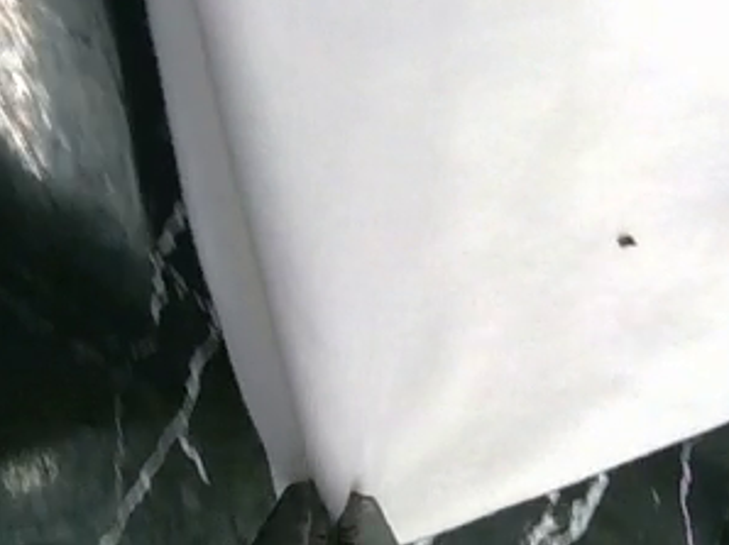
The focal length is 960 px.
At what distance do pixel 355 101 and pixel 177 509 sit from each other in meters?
0.077

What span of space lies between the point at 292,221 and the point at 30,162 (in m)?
0.038

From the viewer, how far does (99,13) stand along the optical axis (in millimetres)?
135

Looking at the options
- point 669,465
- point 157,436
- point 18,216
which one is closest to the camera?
point 18,216

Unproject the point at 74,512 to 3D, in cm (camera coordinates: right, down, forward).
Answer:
(-4.9, 4.0, 15.5)

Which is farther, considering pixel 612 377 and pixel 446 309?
pixel 612 377

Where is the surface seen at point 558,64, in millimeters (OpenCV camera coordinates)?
(31, -33, 161)

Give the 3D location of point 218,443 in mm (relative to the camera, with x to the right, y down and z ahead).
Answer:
(-26, 30, 165)

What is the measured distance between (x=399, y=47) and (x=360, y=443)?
5.9 cm

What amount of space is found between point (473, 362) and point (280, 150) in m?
0.047

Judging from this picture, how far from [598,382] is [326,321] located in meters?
0.059

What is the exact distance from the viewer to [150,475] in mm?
160

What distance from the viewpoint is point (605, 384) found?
6.85 inches

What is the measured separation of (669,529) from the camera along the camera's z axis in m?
0.241

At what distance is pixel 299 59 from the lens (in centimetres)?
13.9

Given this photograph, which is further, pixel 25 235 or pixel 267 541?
pixel 25 235

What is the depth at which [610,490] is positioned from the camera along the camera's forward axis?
8.81 inches

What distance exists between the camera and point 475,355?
15.7 centimetres

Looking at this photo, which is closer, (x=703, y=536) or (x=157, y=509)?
(x=157, y=509)

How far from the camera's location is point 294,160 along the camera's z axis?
0.140 meters

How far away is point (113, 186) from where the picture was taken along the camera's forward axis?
0.143 m

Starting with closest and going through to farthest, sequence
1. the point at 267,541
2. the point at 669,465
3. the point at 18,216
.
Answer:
the point at 267,541, the point at 18,216, the point at 669,465

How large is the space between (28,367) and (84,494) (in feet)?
0.083
